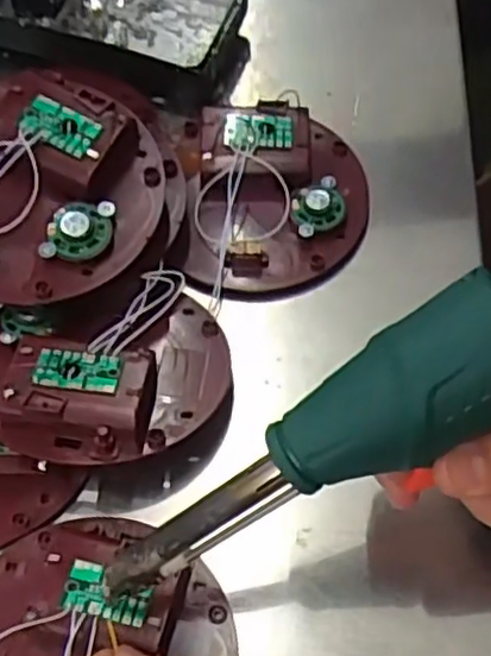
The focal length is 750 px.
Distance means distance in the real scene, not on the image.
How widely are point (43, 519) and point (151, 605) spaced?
7.0 cm

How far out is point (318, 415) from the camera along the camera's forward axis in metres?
0.23

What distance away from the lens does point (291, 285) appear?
405 millimetres

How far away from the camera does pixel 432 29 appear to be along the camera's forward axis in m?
0.53

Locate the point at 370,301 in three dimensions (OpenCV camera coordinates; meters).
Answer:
(0.067, -0.012, 0.406)

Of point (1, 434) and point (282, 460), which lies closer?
point (282, 460)

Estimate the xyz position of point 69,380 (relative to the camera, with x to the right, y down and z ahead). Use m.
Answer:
(-0.075, 0.025, 0.328)

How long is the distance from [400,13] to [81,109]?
0.838ft

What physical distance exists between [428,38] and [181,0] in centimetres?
15.8

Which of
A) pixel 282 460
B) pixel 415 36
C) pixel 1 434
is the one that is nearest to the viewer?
pixel 282 460

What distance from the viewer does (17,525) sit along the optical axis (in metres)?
0.34

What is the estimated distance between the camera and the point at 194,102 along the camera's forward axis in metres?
0.48

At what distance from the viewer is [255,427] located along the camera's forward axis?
1.229 feet

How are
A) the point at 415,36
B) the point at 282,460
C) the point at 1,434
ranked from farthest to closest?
the point at 415,36
the point at 1,434
the point at 282,460

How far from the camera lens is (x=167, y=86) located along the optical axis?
0.48 m

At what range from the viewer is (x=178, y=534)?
0.844 ft

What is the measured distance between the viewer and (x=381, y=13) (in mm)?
541

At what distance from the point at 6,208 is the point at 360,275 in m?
0.18

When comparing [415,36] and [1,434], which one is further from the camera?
[415,36]

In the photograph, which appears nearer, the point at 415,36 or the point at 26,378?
the point at 26,378

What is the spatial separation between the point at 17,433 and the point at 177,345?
0.293ft

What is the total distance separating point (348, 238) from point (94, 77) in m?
0.18

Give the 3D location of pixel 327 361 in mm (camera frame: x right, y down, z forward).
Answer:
(42, 19, 384)
